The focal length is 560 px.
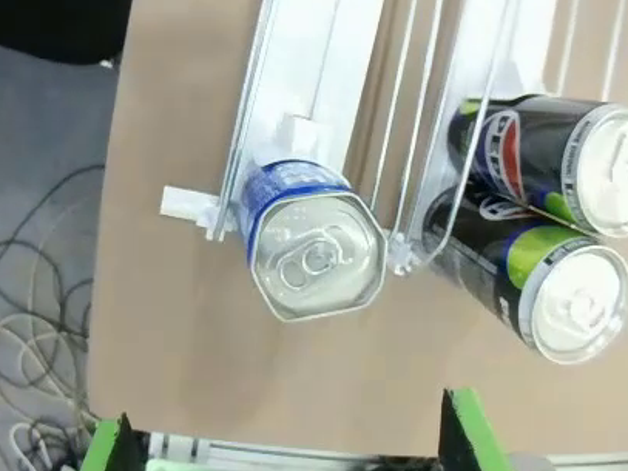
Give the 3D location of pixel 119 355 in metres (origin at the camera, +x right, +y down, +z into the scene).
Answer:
(-0.128, 0.079, 0.346)

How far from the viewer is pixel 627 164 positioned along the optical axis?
0.689ft

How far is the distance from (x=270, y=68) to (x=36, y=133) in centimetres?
102.7

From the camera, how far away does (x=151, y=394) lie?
1.170 feet

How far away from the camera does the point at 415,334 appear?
0.38m

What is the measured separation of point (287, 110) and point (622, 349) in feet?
1.10

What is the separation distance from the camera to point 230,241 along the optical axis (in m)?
0.34

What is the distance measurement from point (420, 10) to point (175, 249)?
0.21 meters

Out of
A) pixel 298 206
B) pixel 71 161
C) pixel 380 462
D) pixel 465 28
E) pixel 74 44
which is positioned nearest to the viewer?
pixel 298 206

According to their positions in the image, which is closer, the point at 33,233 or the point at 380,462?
the point at 380,462

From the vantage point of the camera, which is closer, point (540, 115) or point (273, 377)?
point (540, 115)

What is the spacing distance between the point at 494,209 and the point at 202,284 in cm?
18.1

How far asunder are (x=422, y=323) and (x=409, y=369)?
0.04 m

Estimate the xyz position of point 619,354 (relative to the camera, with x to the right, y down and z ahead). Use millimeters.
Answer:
(260, 97, 417)

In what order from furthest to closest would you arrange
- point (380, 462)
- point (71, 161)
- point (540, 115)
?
point (71, 161) → point (380, 462) → point (540, 115)

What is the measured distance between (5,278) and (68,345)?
225mm

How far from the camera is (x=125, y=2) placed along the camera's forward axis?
75.5cm

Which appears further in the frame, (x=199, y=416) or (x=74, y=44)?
(x=74, y=44)

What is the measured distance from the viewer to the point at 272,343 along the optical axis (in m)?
0.36

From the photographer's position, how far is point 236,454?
52.7 cm

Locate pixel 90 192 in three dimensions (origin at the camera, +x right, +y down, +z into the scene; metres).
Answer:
(-0.503, -0.101, 1.187)

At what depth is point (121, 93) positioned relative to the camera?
30.7 centimetres

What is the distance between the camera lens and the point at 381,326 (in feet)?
1.22
